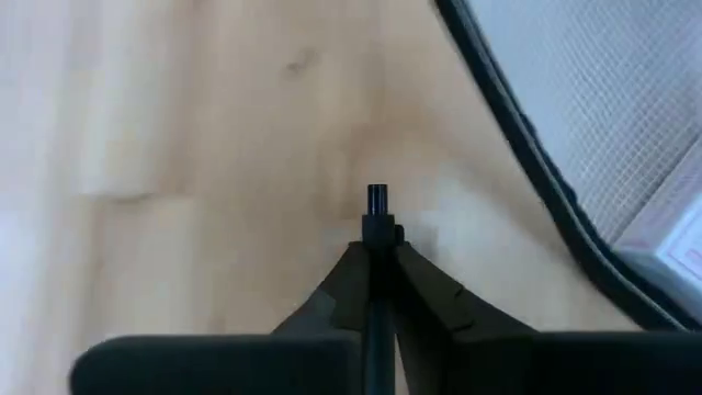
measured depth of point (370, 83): 13.0 centimetres
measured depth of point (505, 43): 13.0 centimetres
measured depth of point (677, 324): 11.8 centimetres
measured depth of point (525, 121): 12.8 centimetres
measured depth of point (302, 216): 12.7 centimetres
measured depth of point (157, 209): 12.8 centimetres
